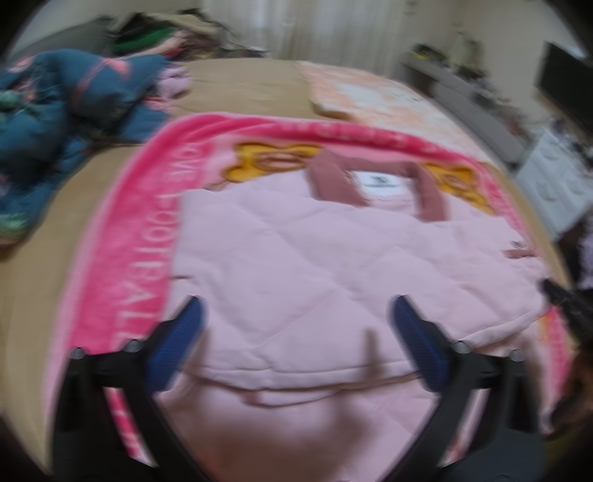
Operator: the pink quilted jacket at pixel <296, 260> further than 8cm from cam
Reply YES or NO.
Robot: YES
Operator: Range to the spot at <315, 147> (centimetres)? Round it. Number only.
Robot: 41
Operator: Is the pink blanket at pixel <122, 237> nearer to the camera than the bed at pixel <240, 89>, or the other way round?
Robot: pink blanket
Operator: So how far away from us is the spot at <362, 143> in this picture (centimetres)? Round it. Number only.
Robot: 43
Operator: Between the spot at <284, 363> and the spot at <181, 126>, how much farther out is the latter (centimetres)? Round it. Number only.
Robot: 25
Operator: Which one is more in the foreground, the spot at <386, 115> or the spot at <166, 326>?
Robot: spot at <166, 326>
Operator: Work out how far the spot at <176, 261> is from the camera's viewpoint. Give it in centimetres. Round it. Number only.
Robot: 18
